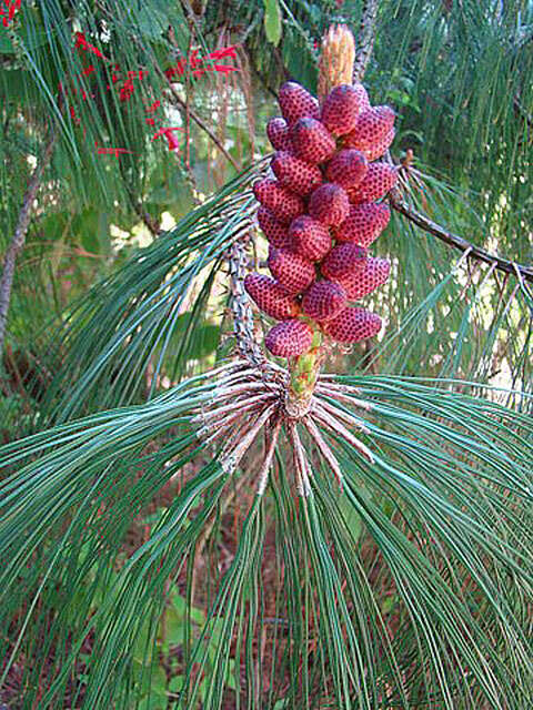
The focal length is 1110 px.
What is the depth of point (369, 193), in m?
0.341
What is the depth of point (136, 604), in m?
0.326
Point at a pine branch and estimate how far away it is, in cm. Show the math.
Position in the image: (242, 306)
Endpoints: (233, 243), (251, 362)
Size in pixels = √((251 − 233)² + (362 − 243)²) = 120 px
Physical size ≈ 4.6 cm
Depth = focal length × physical size / size in pixels = 1110 × 4.6 / 120 = 42.5 cm
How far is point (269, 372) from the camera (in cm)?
37.8
